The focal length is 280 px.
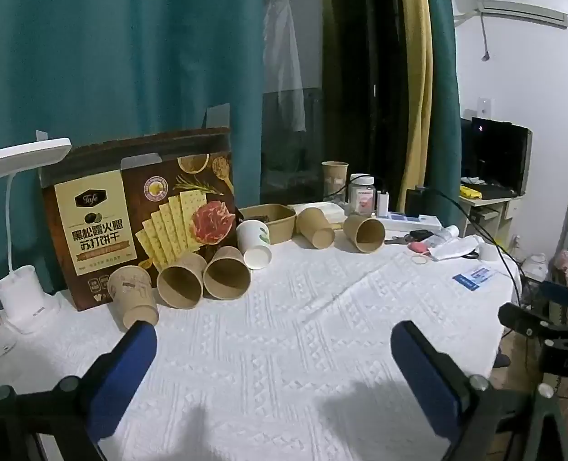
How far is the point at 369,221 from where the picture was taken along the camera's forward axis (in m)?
0.589

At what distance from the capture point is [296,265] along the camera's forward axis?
548 millimetres

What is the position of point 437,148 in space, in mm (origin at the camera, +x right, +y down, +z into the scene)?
(649, -350, 1017)

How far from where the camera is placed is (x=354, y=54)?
1.037 metres

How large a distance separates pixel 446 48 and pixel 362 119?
530 mm

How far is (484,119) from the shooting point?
1478 millimetres

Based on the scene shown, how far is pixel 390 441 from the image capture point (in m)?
0.204

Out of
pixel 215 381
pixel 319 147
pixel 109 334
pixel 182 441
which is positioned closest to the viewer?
pixel 182 441

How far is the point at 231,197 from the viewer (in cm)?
52.3

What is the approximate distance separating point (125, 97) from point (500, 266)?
0.899 m

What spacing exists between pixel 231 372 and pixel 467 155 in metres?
1.931

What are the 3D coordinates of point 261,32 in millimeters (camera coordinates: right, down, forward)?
(-46, -447, 515)

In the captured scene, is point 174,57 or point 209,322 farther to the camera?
point 174,57

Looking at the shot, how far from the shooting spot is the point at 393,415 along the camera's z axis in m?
0.235

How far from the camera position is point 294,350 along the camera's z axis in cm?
34.0

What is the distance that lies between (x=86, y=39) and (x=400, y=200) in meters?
1.188

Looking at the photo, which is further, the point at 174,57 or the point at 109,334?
the point at 174,57

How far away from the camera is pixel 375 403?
0.835ft

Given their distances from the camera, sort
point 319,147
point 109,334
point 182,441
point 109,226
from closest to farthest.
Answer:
1. point 182,441
2. point 109,334
3. point 109,226
4. point 319,147

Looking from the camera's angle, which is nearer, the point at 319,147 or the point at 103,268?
the point at 103,268

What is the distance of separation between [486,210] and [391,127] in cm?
80.3

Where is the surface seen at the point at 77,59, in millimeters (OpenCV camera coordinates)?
(-399, -344, 356)

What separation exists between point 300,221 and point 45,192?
1.726ft
